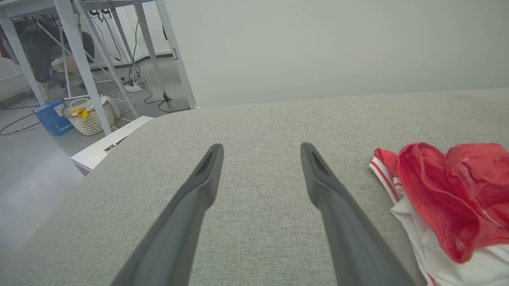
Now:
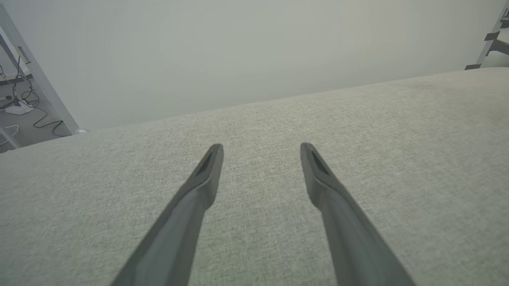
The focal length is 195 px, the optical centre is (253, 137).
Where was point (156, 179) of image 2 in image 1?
[280, 129]
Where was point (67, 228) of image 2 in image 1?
[246, 141]
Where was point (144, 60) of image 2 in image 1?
[254, 64]
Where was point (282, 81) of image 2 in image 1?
[350, 83]
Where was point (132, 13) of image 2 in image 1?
[254, 34]
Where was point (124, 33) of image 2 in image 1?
[246, 46]
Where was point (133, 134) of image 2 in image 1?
[259, 108]
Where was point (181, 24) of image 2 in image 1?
[283, 40]
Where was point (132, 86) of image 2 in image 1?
[243, 80]
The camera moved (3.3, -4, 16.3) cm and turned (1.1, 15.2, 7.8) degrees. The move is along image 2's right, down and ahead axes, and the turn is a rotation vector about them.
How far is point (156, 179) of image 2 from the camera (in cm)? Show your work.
Same point in image 1: (280, 129)
Lens distortion: small
Corrected for the turn = (280, 129) rotated by (-1.1, -15.2, -7.8) degrees = (227, 133)
Shift in x = 227 − 156 = 71 px
Pixels from centre = 227 − 253 = -26 px
Depth = (focal length × move right − pixels from centre × move ahead) ÷ shift = (195 × 3.3 − (-26) × 16.3) ÷ 71 = (643.5 − (-423.8)) ÷ 71 = 1067.3 ÷ 71 = 15.0 cm
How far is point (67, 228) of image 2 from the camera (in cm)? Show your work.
Same point in image 1: (246, 141)
Lens distortion: too large to triangulate
Depth by eye ≈ 11.9 cm
